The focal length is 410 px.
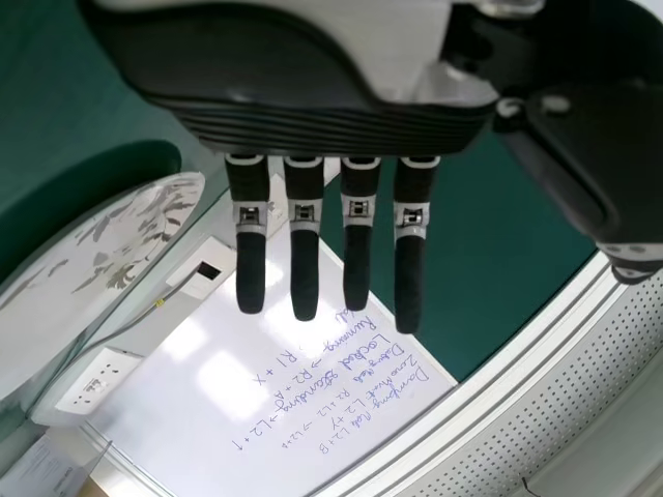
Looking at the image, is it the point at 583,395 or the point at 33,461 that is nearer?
the point at 33,461

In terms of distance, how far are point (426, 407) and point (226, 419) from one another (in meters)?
0.38

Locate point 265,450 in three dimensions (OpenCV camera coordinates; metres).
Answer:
(-0.144, 0.418, 0.718)

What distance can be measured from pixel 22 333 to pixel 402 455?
2.288ft

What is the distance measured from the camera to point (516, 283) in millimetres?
672

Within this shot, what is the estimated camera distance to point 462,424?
0.71m

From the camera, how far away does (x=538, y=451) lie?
752 millimetres

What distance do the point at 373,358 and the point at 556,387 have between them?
39.8cm

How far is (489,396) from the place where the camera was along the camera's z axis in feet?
2.30

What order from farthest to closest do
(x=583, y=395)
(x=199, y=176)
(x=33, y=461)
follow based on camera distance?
1. (x=583, y=395)
2. (x=33, y=461)
3. (x=199, y=176)

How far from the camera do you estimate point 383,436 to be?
72.5 centimetres

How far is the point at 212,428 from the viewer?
27.72 inches

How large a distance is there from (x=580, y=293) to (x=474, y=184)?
0.30 metres

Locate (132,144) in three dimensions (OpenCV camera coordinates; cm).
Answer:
(-12.0, -5.4, 21.2)

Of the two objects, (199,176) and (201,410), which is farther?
(201,410)

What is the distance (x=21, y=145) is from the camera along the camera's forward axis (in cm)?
12.5

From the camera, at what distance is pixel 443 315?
68.0 centimetres

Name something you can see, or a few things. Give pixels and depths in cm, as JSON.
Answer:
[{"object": "whiteboard", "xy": [223, 384], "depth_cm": 69.1}]
